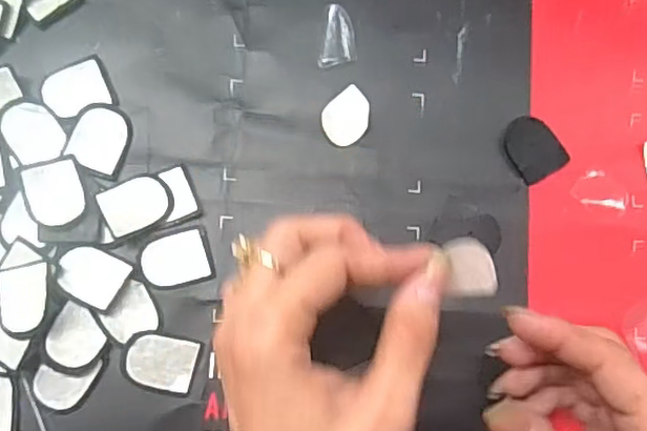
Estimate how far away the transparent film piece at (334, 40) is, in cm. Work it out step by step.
Endpoints: (338, 3), (326, 69)
Actual size ≈ 3.4 cm
Apparent size = √((338 − 326)² + (69 − 3)²) = 67 px
Focal length ≈ 620 px
Distance from the camera = focal length × actual size ÷ apparent size = 620 × 3.4 ÷ 67 = 31.5 cm
